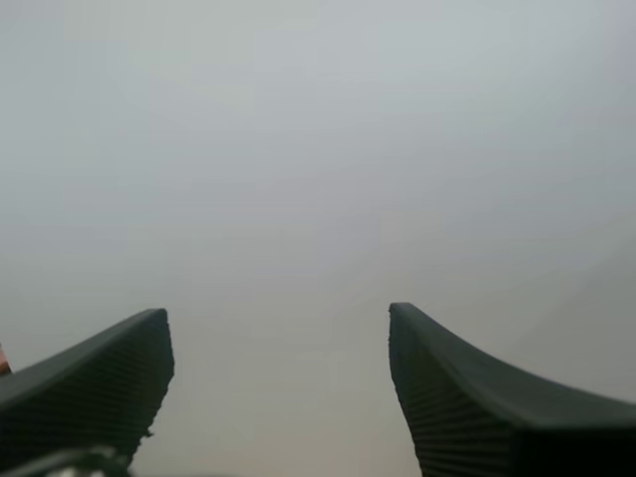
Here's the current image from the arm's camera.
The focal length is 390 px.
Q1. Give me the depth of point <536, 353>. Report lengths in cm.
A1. 47.5 centimeters.

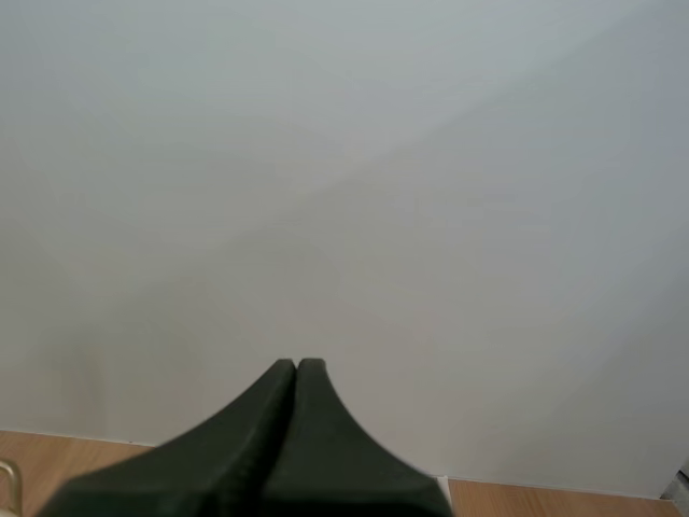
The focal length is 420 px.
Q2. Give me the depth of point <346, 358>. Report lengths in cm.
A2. 40.2 centimeters.

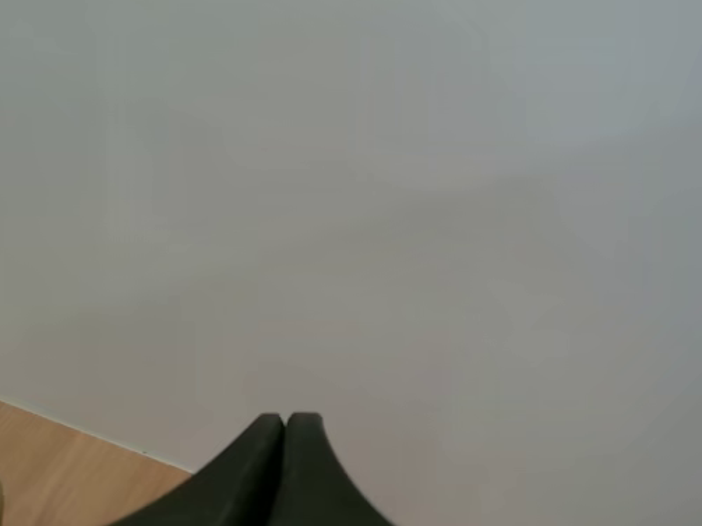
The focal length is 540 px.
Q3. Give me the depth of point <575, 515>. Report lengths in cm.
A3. 35.0 centimeters.

